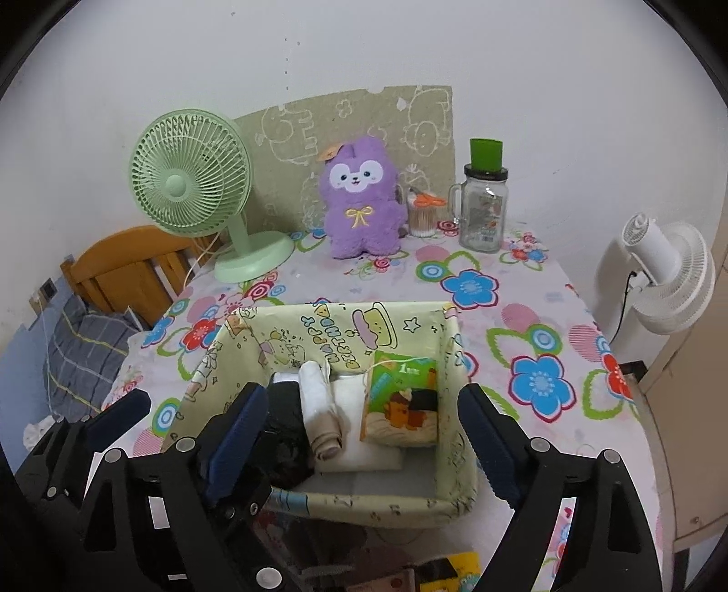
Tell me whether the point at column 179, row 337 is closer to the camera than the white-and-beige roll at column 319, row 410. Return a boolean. False
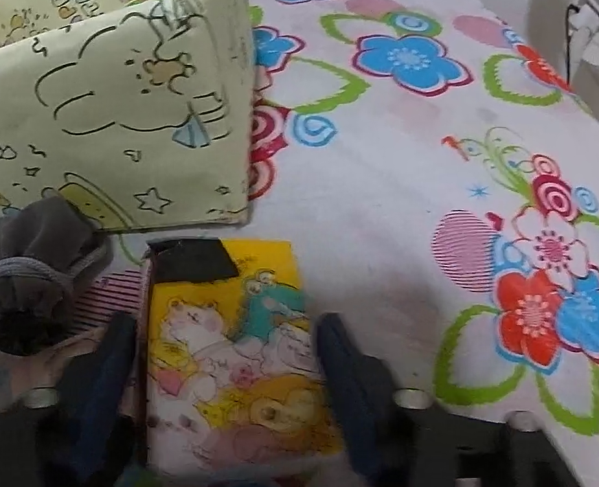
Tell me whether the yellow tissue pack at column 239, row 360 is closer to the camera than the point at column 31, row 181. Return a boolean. True
